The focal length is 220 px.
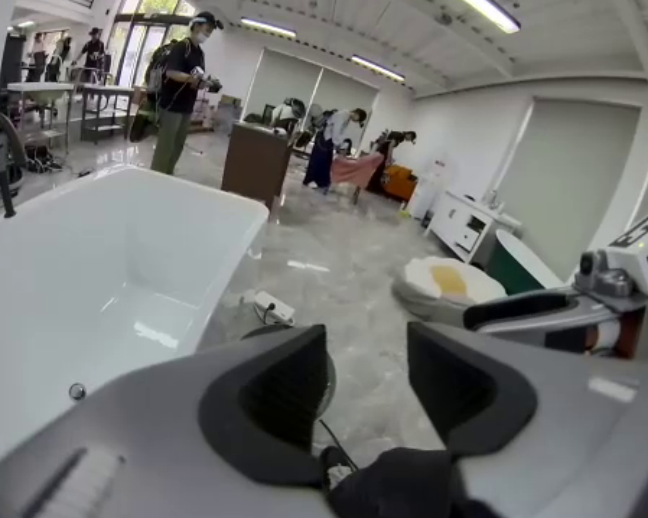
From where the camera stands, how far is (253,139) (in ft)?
4.907

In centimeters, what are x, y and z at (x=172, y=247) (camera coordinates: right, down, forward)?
(-62.5, -2.9, 83.4)

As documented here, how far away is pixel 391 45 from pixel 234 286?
4.578m

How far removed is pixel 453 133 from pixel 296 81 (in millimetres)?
3737

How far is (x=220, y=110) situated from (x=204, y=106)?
411 millimetres

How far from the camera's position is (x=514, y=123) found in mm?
1813

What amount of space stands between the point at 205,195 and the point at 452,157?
373.9cm

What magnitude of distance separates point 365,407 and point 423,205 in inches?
131.87

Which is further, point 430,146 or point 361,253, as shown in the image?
point 430,146

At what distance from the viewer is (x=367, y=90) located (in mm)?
3991

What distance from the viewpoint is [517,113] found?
1.752 m

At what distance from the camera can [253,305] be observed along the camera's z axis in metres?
1.130

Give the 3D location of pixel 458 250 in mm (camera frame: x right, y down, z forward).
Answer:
(1521, -59, 2195)

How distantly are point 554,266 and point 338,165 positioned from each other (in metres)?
2.899

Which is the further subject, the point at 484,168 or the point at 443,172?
the point at 443,172

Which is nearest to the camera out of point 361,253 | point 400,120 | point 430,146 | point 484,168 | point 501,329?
point 501,329

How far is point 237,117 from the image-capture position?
446.3cm

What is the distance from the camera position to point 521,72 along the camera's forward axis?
1.407 m

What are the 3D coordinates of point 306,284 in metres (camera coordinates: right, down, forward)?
(-0.109, 0.164, 1.392)

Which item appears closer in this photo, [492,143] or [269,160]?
[269,160]

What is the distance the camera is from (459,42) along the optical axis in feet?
5.603

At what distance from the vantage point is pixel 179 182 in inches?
30.55

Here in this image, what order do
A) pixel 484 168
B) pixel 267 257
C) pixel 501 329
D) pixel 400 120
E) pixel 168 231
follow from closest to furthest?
1. pixel 501 329
2. pixel 168 231
3. pixel 267 257
4. pixel 484 168
5. pixel 400 120
